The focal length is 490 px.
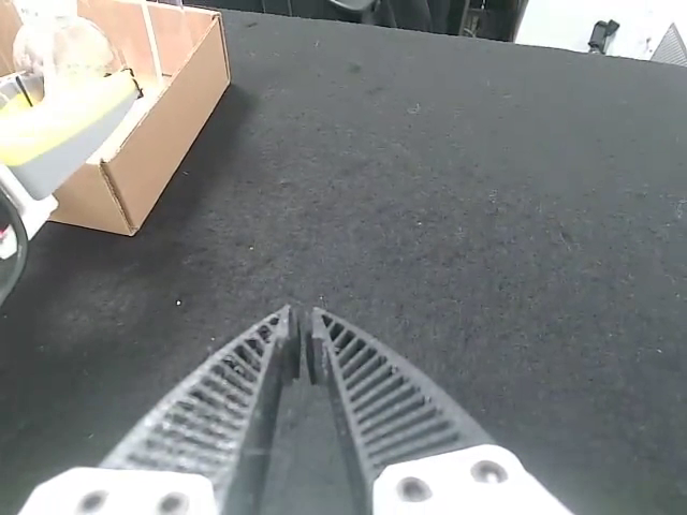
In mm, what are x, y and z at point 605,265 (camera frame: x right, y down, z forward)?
(139, 7, 252)

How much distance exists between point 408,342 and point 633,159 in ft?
0.66

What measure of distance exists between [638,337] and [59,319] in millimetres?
268

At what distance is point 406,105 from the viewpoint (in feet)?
1.10

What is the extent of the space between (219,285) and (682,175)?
282mm

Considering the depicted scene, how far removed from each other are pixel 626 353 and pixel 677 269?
6.6 cm

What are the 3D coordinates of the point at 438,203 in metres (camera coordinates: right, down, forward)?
(0.058, -0.028, 0.278)

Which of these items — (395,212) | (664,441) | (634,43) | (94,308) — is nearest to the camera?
(664,441)

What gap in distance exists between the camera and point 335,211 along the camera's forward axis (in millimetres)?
272

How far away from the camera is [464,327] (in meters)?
0.23

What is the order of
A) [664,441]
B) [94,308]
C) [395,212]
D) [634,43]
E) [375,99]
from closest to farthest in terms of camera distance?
[664,441] < [94,308] < [395,212] < [375,99] < [634,43]

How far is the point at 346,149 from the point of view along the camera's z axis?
0.31m

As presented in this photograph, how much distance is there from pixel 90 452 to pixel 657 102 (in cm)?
40.3

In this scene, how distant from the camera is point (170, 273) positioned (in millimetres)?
244

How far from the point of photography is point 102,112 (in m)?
0.20

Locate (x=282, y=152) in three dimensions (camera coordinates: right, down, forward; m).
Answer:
(-0.034, -0.061, 0.302)

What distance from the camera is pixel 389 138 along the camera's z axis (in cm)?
31.3

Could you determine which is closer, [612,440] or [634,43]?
[612,440]

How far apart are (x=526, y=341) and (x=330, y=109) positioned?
197mm

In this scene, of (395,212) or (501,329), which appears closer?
(501,329)

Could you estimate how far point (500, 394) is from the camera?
0.684 feet

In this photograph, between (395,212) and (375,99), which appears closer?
(395,212)

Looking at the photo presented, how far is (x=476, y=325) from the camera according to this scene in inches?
9.01
